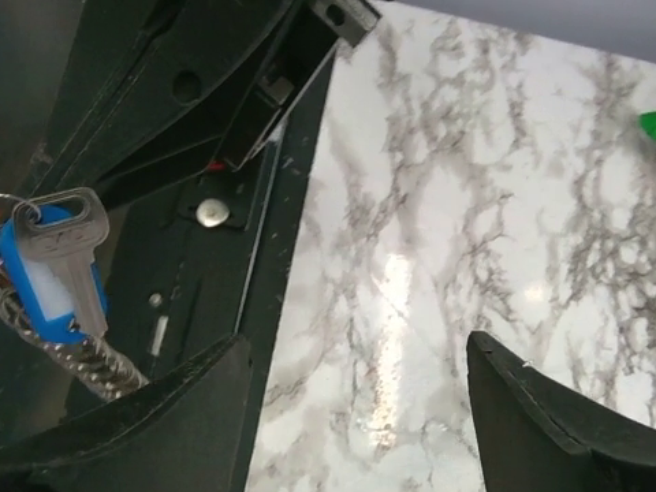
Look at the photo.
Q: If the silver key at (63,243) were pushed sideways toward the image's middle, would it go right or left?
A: right
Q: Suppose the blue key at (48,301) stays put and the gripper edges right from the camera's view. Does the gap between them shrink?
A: no
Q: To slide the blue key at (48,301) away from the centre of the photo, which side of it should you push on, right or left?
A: right
